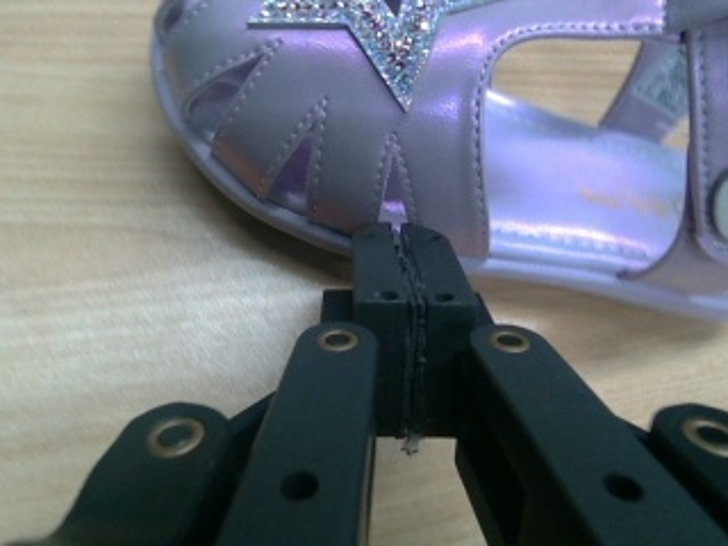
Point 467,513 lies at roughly 10.9 centimeters from the camera.
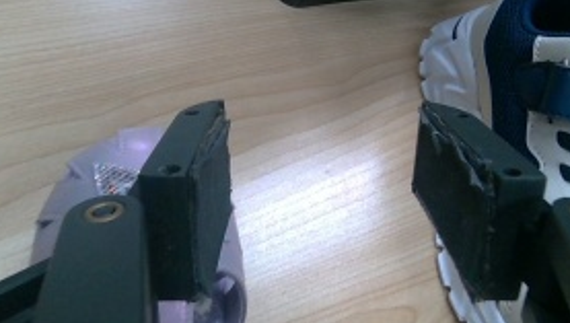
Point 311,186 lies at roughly 21.8 centimeters from the camera.
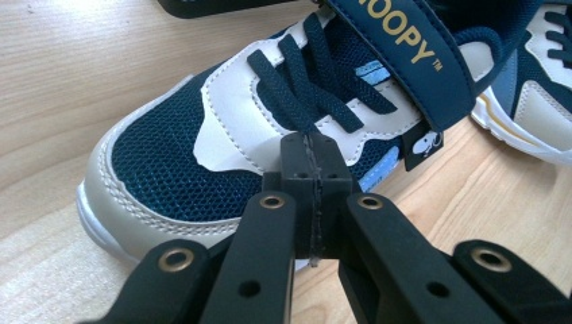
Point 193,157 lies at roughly 11.7 centimeters from the camera.
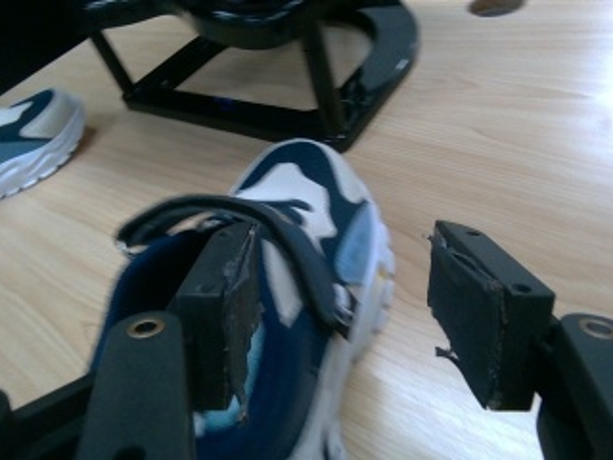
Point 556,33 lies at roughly 32.8 centimeters from the camera.
